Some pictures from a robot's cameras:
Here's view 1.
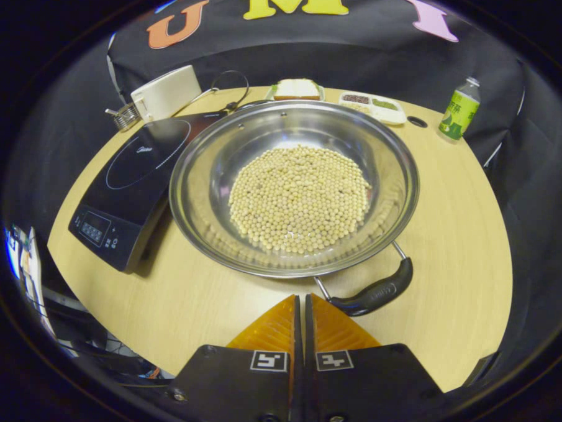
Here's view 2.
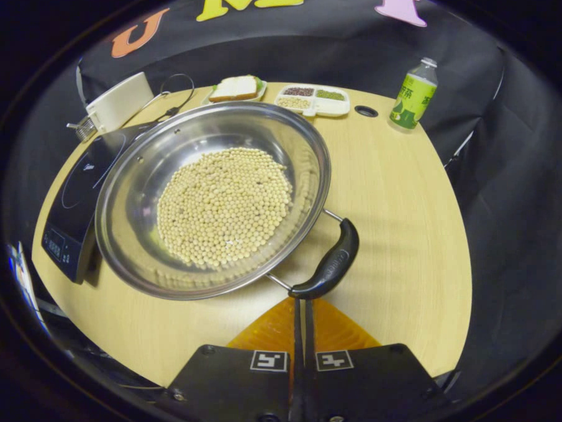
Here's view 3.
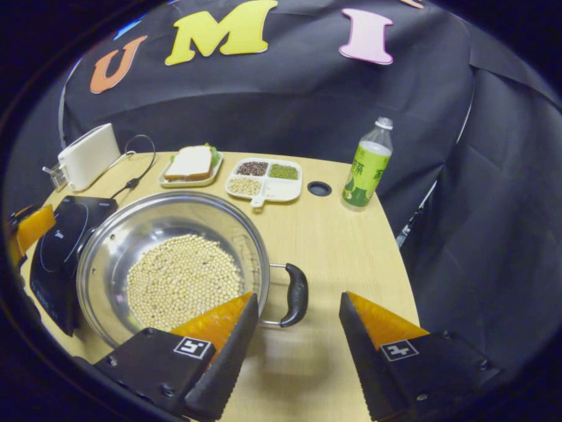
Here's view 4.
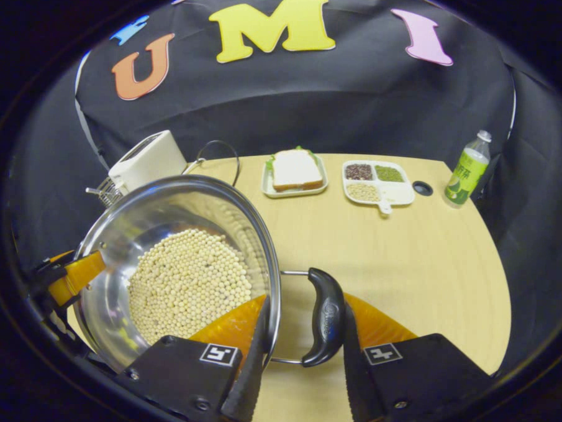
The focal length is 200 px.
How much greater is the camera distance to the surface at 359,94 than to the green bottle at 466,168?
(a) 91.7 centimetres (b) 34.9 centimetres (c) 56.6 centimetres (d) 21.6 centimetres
(d) 21.6 centimetres

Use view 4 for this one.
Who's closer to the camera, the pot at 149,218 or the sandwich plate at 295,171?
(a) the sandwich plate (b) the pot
(b) the pot

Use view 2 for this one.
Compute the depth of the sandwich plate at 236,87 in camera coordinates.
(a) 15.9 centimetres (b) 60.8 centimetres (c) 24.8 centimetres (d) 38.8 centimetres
(d) 38.8 centimetres

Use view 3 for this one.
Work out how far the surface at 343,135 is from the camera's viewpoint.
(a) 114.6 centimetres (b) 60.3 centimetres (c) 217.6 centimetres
(b) 60.3 centimetres

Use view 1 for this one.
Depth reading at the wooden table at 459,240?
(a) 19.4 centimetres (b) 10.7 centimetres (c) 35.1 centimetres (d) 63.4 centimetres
(a) 19.4 centimetres

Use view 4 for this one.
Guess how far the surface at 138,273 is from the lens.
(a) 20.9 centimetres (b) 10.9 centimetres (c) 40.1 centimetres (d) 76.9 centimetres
(a) 20.9 centimetres

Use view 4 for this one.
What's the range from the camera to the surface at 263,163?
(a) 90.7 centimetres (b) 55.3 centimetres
(b) 55.3 centimetres

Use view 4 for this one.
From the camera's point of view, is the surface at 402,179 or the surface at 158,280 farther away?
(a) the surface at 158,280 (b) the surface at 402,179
(b) the surface at 402,179

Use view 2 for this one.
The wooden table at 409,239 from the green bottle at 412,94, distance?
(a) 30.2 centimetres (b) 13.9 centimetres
(a) 30.2 centimetres

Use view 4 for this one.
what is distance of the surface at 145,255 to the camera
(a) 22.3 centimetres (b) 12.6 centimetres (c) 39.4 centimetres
(a) 22.3 centimetres

